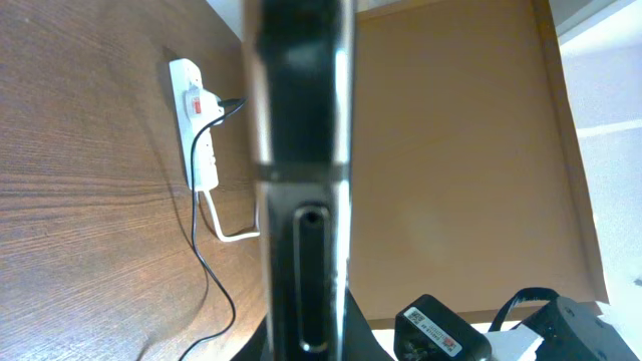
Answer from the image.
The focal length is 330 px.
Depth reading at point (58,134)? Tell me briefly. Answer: I'd estimate 0.293 meters.
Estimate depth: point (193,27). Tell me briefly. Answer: The camera is 0.614 meters from point (193,27).
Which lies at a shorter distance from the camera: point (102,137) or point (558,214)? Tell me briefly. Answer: Point (102,137).
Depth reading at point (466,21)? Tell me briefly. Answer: I'd estimate 0.847 meters.
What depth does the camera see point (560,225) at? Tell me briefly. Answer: Looks like 0.789 meters.
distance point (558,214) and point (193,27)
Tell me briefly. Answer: Somewhere around 0.921 meters.
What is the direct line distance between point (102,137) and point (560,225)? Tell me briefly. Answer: Best guess: 0.943 meters.
